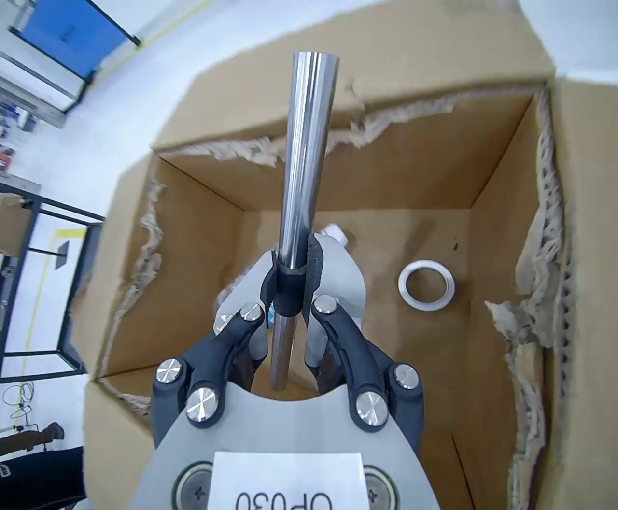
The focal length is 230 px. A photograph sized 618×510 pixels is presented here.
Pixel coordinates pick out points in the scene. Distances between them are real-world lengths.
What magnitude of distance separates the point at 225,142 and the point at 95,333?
238 millimetres

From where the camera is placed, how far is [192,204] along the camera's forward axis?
29.1cm

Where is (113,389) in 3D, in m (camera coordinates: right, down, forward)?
(-0.169, 0.131, 0.216)

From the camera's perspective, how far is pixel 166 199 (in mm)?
262

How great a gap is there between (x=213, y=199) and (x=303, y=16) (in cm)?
180.9

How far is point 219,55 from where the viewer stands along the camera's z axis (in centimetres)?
170.3

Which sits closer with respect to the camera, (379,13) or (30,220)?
(379,13)

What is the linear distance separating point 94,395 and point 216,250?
0.198 meters

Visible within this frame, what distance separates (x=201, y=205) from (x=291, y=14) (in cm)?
192.3

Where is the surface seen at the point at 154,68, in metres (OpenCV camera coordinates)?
(-1.360, -1.829, 2.200)

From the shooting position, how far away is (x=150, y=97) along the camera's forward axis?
2.077 metres

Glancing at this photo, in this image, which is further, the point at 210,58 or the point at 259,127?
the point at 210,58

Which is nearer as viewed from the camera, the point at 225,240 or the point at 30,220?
the point at 225,240

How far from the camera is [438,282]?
0.231m

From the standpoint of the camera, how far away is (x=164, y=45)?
88.17 inches

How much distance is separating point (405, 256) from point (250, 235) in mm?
225

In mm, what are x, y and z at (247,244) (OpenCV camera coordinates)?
(-71, -9, 362)

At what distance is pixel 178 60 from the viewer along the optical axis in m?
2.003

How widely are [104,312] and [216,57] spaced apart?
2.194m

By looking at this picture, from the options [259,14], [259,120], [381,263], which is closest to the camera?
[259,120]

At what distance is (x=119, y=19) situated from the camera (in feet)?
7.852

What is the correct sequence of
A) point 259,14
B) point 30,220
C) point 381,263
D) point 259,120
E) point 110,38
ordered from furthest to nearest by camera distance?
point 110,38, point 259,14, point 30,220, point 381,263, point 259,120

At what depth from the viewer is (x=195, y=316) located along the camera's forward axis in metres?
0.314
